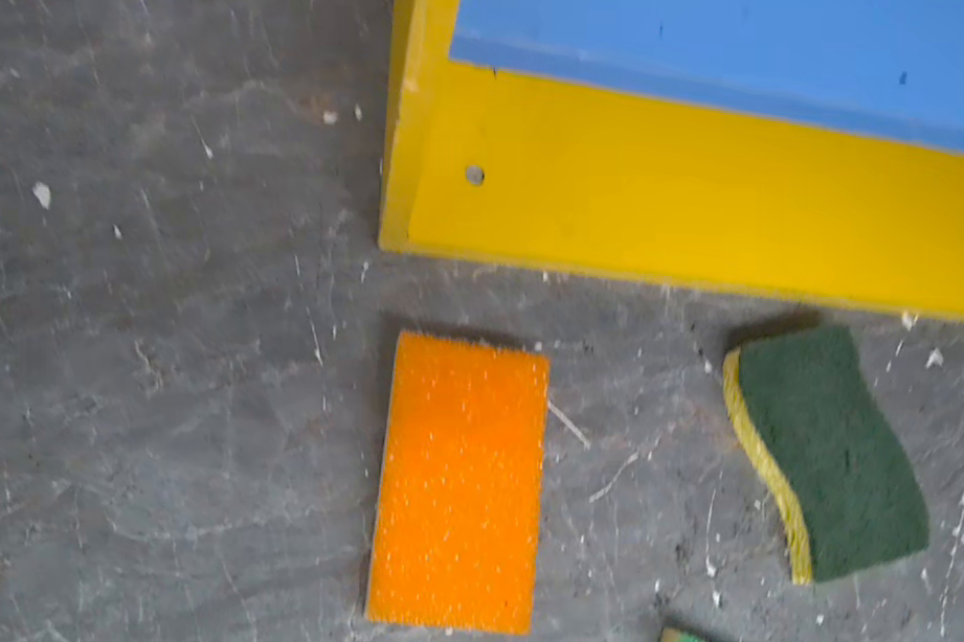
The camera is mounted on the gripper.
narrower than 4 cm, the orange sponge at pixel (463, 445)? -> no
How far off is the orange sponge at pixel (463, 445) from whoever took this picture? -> about 30.1 cm
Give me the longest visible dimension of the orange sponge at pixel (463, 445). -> about 11.3 cm
